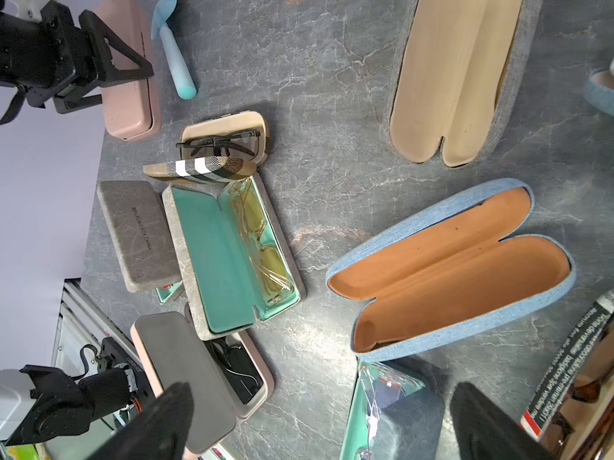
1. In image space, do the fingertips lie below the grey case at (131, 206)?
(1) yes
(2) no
1
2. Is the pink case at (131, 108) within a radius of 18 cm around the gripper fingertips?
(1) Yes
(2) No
2
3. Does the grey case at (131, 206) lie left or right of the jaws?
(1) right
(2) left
2
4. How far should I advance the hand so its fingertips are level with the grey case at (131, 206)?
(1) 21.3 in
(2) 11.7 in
2
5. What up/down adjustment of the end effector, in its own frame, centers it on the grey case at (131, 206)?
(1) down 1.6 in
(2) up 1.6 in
1
